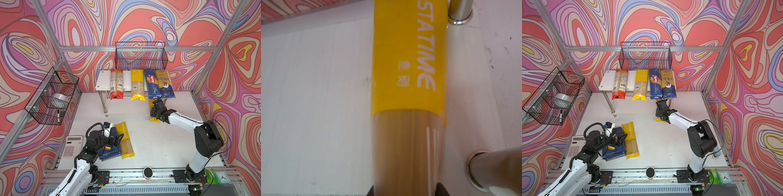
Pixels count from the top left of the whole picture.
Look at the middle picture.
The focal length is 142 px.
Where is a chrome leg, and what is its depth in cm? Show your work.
Pixel: (460, 3)
Opposite edges: (450, 1), (472, 5)
Size in pixels = sqrt((472 - 450)^2 + (5 - 1)^2) = 22 px
Real size ≈ 2.3 cm
Depth = focal length * real size / size in pixels = 142 * 2.3 / 22 = 14.8 cm
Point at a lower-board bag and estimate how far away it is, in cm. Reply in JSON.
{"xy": [408, 60], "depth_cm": 12.3}
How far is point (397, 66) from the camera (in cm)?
12.4
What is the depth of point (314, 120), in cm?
16.0
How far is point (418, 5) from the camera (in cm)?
13.8
